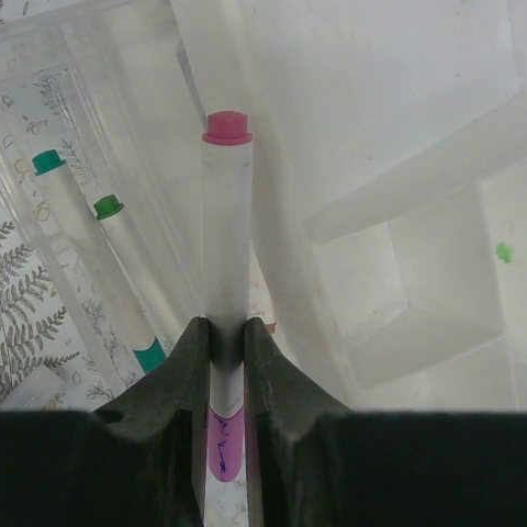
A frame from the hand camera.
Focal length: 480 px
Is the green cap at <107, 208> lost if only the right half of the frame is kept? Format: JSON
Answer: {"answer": "yes"}
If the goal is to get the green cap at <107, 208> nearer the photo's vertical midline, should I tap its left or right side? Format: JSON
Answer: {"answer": "left"}
